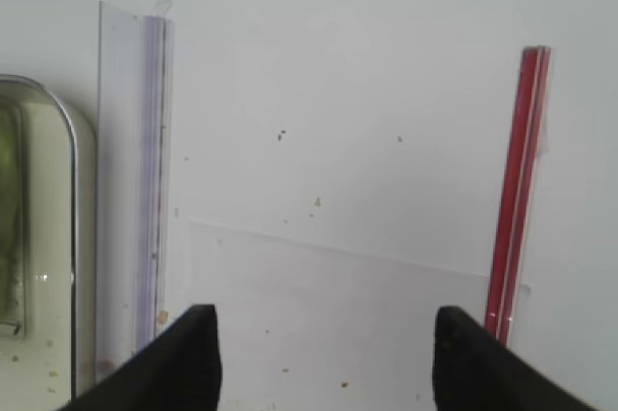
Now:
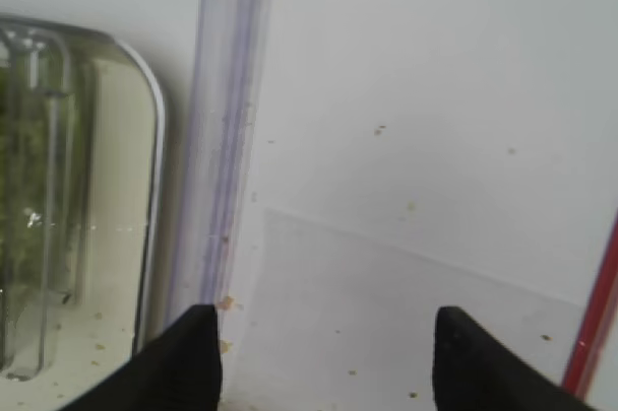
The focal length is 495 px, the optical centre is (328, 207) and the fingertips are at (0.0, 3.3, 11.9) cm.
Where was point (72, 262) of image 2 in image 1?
[19, 295]
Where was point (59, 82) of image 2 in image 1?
out of view
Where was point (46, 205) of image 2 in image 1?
out of view
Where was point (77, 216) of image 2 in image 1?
[19, 251]
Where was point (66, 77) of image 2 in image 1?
out of view
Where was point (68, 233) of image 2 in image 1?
[12, 268]
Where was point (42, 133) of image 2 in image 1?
out of view
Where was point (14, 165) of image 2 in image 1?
out of view
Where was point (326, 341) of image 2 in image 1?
[261, 342]
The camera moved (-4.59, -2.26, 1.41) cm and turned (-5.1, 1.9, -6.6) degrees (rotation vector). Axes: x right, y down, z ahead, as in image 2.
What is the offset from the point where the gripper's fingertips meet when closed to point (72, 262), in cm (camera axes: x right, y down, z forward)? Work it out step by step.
Same point in image 1: (19, 295)
Lens distortion: small
Without the rotation = (19, 295) rotated by (5.1, -1.9, 6.6) degrees = (-7, 214)
Parallax in x = -7 − 72 = -79 px
Pixels from centre = -7 − 328 = -335 px
Depth = (focal length × move right − pixels from centre × move ahead) ÷ parallax = (495 × (-4.59) − (-335) × 1.41) ÷ (-79) = (-2272.05 − (-472.35)) ÷ (-79) = -1799.7 ÷ (-79) = 22.8 cm
Right of the camera ≈ -11.6 cm
Down from the camera ≈ 2.5 cm
Offset = (right, down, depth) − fingertips = (-11.6, 2.5, 22.8) − (0.0, 3.3, 11.9) = (-11.6, -0.8, 10.9) cm
Would the fingertips close on that exact spot? no
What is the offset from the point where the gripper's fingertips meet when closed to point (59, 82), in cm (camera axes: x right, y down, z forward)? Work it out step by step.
Same point in image 1: out of view, so can't triangulate
Estimated depth ≈ 18.5 cm
Right of the camera ≈ -9.9 cm
Down from the camera ≈ -4.6 cm
Offset = (right, down, depth) − fingertips = (-9.9, -4.6, 18.5) − (0.0, 3.3, 11.9) = (-9.9, -7.9, 6.6) cm
Would the fingertips close on that exact spot? no
